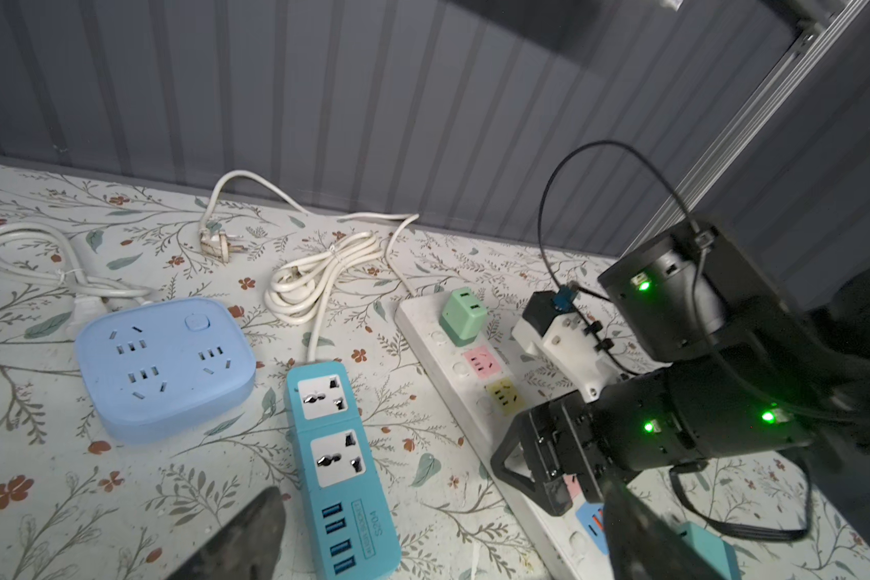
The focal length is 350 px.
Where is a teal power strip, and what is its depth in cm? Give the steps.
Pixel: (348, 514)
Edge pixels: (305, 488), (377, 475)
Size in the image = √((377 - 305)² + (488 - 475)²) = 73 px
Real size ≈ 5.0 cm
Depth = focal length · real size / size in the image = 350 · 5.0 / 73 = 24.0 cm
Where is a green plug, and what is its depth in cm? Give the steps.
Pixel: (465, 313)
Edge pixels: (445, 331), (480, 300)
Size in the image = √((480 - 445)² + (331 - 300)²) = 47 px
Real size ≈ 4.9 cm
Depth = focal length · real size / size in the image = 350 · 4.9 / 47 = 36.5 cm
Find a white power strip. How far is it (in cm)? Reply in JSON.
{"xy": [577, 562], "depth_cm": 26.6}
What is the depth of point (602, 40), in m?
0.486
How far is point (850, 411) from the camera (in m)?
0.150
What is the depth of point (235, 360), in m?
0.277
